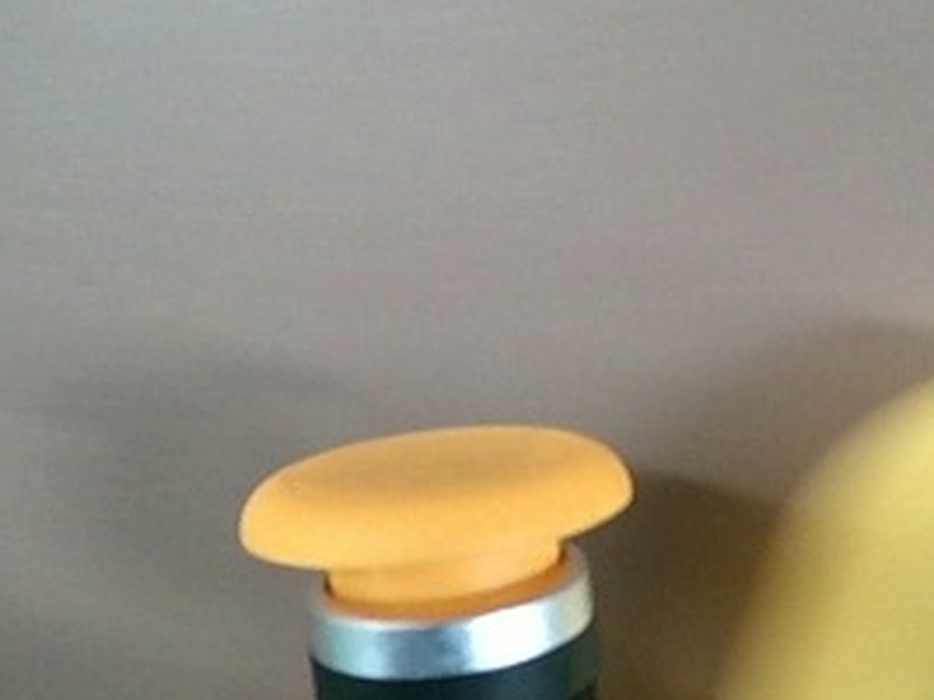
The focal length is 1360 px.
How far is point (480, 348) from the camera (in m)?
0.192
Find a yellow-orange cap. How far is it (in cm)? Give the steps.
Pixel: (439, 523)
Edge pixels: (255, 554), (632, 491)
Apparent span = √((632 − 255)² + (554 − 491)²) = 382 px
Physical span ≈ 3.8 cm
Distance = focal length × physical span / apparent span = 1360 × 3.8 / 382 = 13.5 cm
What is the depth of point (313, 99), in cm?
18.6
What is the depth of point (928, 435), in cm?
17.0
